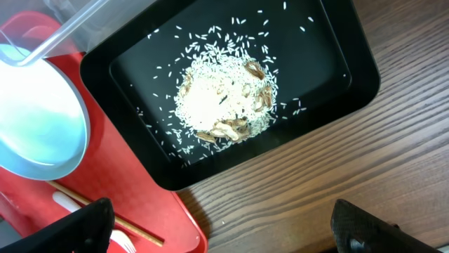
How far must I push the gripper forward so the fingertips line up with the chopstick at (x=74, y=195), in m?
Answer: 0.200 meters
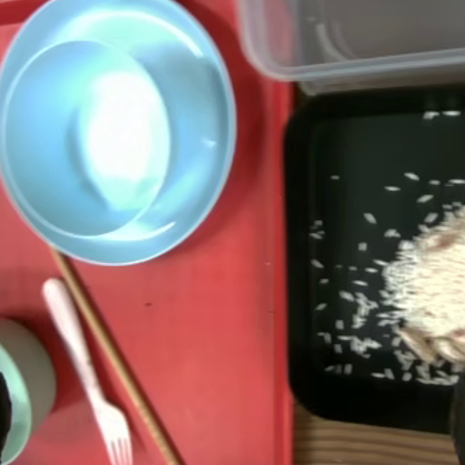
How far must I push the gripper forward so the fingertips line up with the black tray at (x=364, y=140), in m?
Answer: 0.201 meters
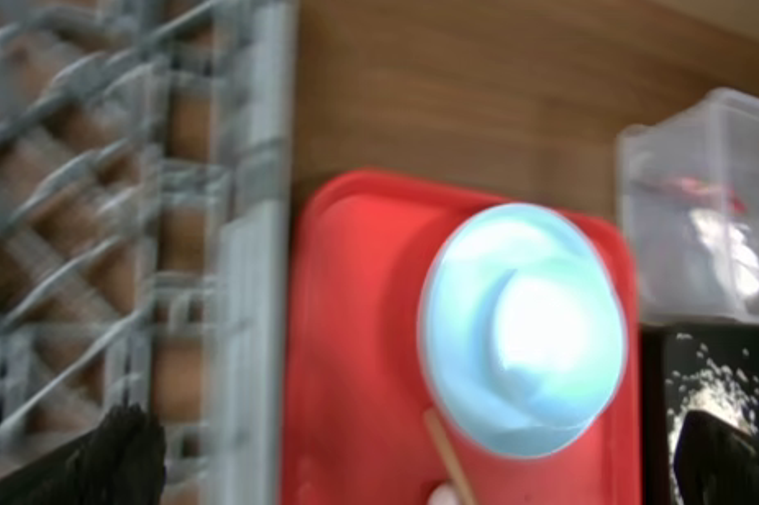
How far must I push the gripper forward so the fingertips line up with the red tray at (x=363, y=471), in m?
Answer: 0.170 meters
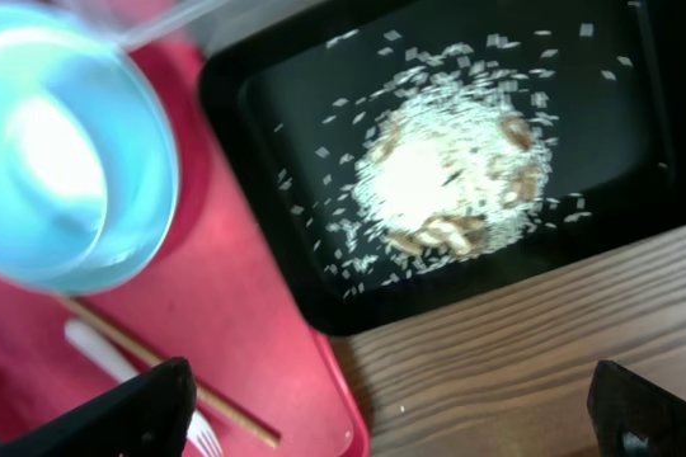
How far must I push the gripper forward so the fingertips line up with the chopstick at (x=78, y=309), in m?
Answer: 0.184 meters
